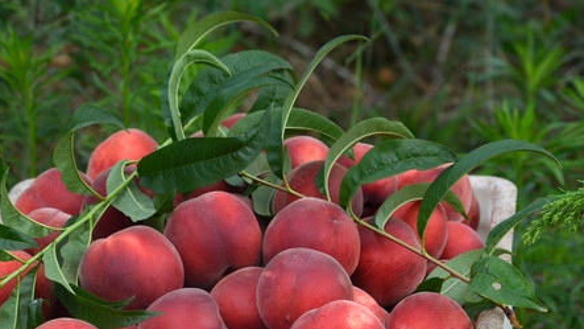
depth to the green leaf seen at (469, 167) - 104 cm.
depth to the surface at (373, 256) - 112 cm.
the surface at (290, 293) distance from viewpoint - 103 cm.
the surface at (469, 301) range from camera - 108 cm.
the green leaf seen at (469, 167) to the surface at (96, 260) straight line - 28 cm.
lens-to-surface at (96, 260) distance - 107 cm.
